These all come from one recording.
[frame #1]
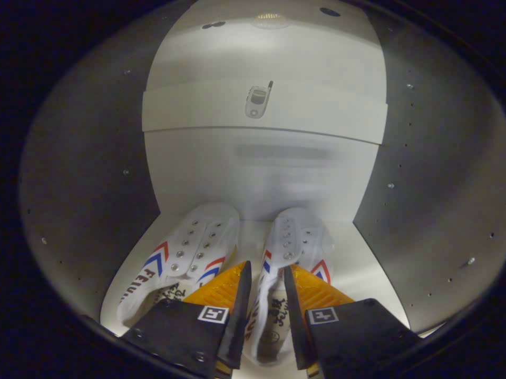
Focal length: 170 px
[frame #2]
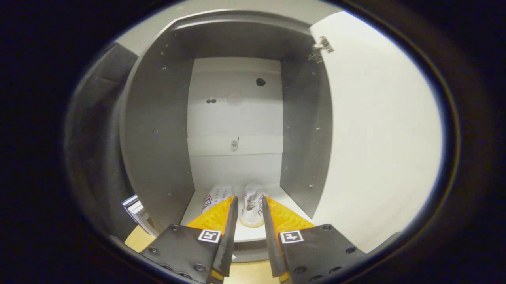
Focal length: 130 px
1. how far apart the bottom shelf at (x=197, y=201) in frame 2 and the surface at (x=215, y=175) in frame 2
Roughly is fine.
129 millimeters
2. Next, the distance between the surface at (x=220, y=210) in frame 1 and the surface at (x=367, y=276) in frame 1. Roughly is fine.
216 millimeters
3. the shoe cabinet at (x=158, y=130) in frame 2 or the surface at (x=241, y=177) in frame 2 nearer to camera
The shoe cabinet at (x=158, y=130) in frame 2
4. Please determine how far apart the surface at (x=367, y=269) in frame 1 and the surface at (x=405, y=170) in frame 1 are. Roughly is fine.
145 millimeters
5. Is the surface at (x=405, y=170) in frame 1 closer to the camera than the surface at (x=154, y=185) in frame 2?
Yes
